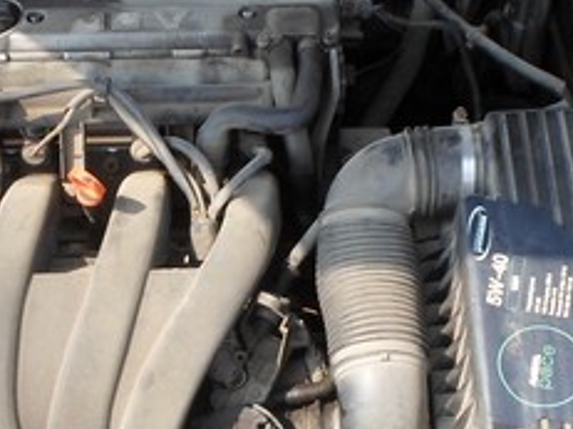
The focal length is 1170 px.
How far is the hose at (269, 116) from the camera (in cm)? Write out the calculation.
Edges: (202, 152), (326, 54)
Real span ≈ 13.1 cm
Span in the image = √((326 − 202)² + (152 − 54)²) = 158 px
Distance = focal length × real span ÷ span in the image = 1170 × 13.1 ÷ 158 = 97.0 cm
